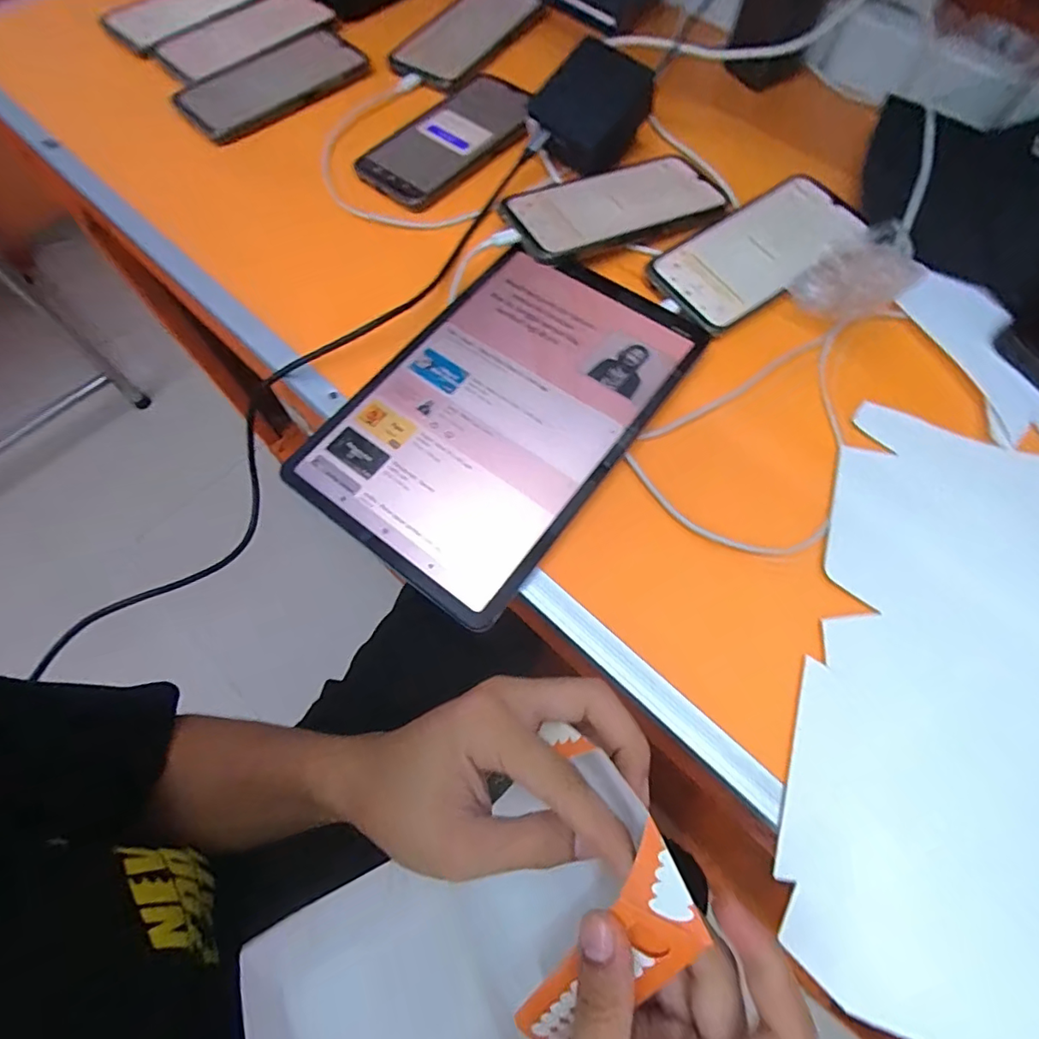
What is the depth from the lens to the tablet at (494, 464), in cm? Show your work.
Edges: (599, 275), (380, 558)
Actual size across the line of sight ≈ 22.9 cm
Size in the image = √((599 - 380)² + (558 - 275)²) = 358 px
Focal length ≈ 520 px
Distance = focal length × actual size / size in the image = 520 × 22.9 / 358 = 33.3 cm
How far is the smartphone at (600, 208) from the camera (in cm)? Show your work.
Edges: (519, 234), (714, 185)
Actual size across the line of sight ≈ 15.5 cm
Size in the image = √((714 - 519)² + (234 - 185)²) = 201 px
Distance = focal length × actual size / size in the image = 520 × 15.5 / 201 = 40.1 cm
